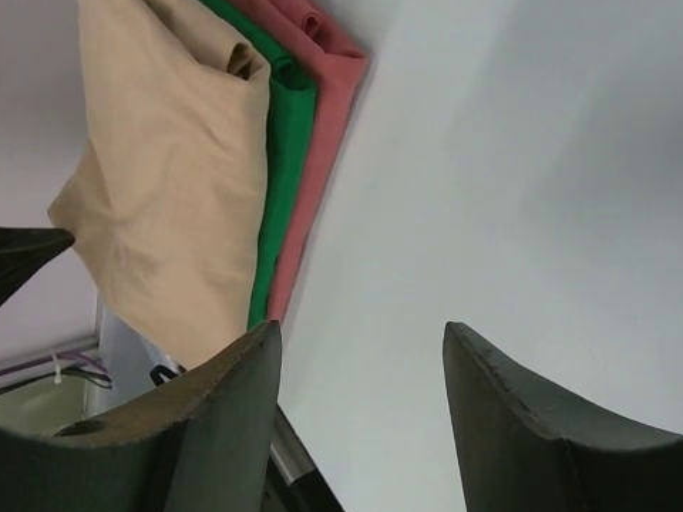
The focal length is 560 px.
Measured from the camera, the surface at [539, 270] is 0.22 metres away.
The surface at [466, 61] has a depth from the camera of 0.22 metres.
In camera coordinates, the surface at [537, 319] has a depth of 0.22 metres.
The photo places the surface at [258, 57] at a depth of 0.23 metres.
Looking through the camera, the surface at [679, 90] is about 0.16 metres away.
Measured in 3D, the distance from the surface at [377, 151] to the surface at [539, 270] is 0.10 metres.
The distance from the camera to the surface at [400, 487] comes out to 0.31 metres.
The depth of the surface at [377, 151] is 0.27 metres.
